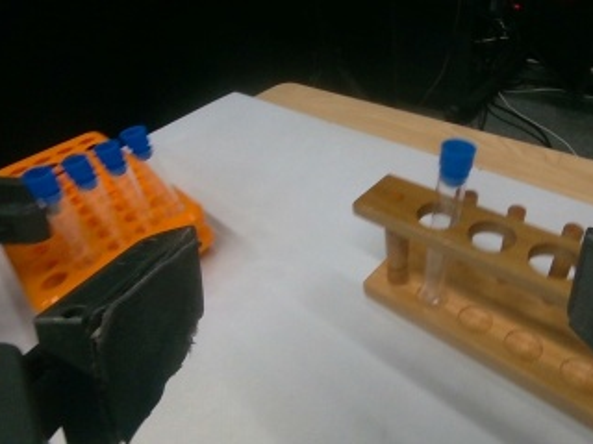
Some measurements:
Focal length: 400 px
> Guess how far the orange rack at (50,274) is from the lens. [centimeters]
27
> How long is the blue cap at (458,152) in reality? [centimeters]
2
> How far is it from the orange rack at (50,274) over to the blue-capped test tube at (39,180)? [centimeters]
8
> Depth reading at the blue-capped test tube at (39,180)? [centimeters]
23
